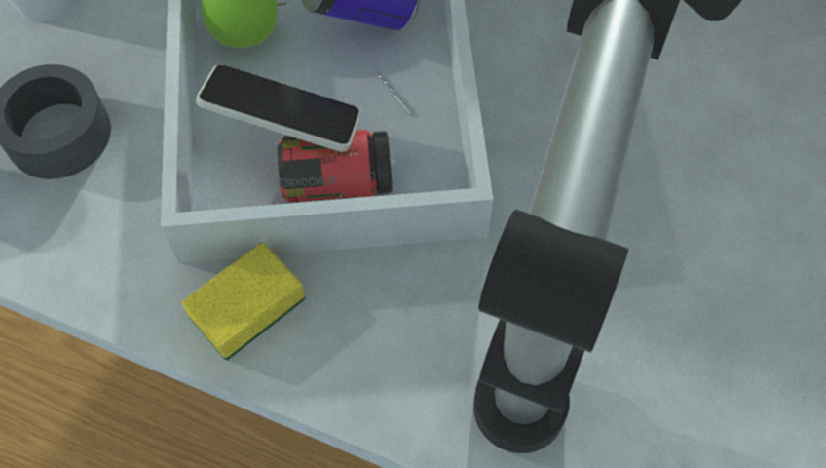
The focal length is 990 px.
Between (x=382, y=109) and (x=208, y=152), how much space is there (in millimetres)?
183

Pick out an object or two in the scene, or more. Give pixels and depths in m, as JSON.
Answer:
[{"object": "phone", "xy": [279, 107], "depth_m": 0.931}, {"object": "sponge", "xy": [244, 300], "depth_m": 0.896}]

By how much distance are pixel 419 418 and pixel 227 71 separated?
377 millimetres

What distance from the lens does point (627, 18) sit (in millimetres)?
657

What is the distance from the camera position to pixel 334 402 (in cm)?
88.5

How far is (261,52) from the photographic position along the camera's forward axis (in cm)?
106.2

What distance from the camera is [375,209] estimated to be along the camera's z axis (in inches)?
35.06

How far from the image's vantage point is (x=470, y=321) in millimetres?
920

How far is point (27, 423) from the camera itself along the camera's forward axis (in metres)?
1.813

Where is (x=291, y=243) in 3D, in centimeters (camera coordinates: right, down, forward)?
(-11.5, 0.9, 93.5)

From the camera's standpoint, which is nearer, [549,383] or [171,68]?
[549,383]

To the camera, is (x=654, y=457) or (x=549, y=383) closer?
(x=549, y=383)

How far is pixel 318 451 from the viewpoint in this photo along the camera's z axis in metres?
1.785

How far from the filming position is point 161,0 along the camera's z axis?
1.100m

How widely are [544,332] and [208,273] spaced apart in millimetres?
473

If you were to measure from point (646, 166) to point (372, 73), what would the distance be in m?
0.301

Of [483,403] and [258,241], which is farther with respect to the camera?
[258,241]

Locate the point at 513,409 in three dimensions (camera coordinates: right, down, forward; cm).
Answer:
(8.3, 14.4, 81.2)
